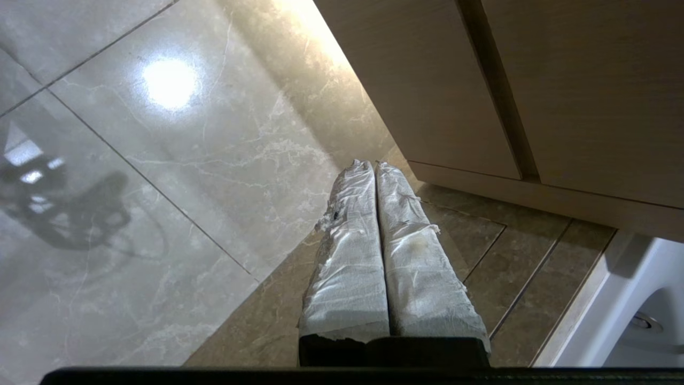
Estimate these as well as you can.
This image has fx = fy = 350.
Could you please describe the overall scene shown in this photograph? The photograph shows two gripper fingers covered in worn, whitish wrapping, extending from a dark base at the bottom edge. On the left are glossy, light-coloured tiles with pale veining, reflecting a bright light and a dark shape. On the right are a wood-toned cabinet, brown tiles and part of a glossy white fixture.
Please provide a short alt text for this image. A gripper with two pale, wrapped fingers is seen in a tiled room beside a wooden cabinet and a white fixture.
Compute the depth of the surface at [521, 146] in camera coordinates. I need it in centimetres. Answer in a sentence. It's roughly 48.8 centimeters from the lens.
How much more distant from the viewpoint is the surface at [450, 55] than the surface at [657, 141], in centimetres? Answer in a sentence. My estimate is 10.9 centimeters.
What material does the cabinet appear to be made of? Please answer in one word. Wood
Length of the straight line joining the floor tiles at [176, 160] and the surface at [298, 244], in centimetres? Tell me briefly. roughly 35.5 centimeters
